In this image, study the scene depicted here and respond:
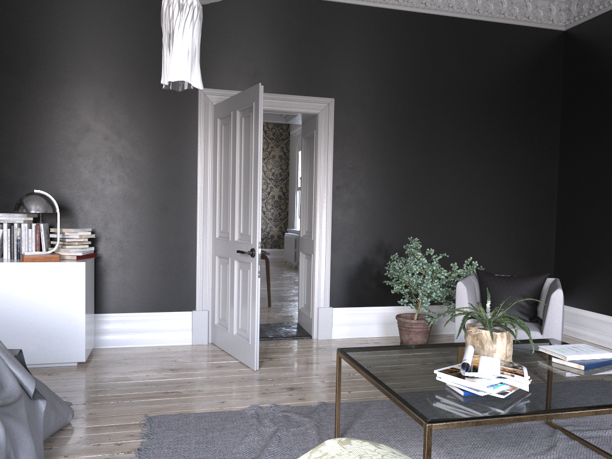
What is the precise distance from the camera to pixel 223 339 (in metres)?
5.06

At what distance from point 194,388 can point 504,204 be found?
13.4ft

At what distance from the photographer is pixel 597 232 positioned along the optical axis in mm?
5689

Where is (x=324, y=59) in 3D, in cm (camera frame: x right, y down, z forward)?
(20, -187, 550)

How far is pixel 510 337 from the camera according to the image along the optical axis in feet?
8.73

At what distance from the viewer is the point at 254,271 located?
174 inches

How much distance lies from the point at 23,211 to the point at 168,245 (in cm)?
136

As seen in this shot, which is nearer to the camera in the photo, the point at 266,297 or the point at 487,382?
the point at 487,382

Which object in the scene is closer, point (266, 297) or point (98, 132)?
point (98, 132)

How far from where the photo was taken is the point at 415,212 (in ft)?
19.2

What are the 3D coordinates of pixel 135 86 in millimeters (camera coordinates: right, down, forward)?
(-1624, -1463, 5043)

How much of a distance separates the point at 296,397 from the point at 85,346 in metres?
1.90

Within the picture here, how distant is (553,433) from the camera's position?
3249mm

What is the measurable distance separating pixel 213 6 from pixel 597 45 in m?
4.09

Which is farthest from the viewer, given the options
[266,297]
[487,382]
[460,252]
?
[266,297]

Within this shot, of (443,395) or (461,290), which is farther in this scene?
(461,290)

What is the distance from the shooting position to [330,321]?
18.4ft

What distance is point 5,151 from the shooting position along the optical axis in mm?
4799

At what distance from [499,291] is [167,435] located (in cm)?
291

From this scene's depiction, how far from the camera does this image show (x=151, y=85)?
200 inches

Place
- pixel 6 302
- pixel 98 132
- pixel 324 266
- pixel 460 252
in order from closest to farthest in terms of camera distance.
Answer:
pixel 6 302 < pixel 98 132 < pixel 324 266 < pixel 460 252

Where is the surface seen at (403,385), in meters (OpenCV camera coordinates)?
(0.44, 0.65, 2.38)

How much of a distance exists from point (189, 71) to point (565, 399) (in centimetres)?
210
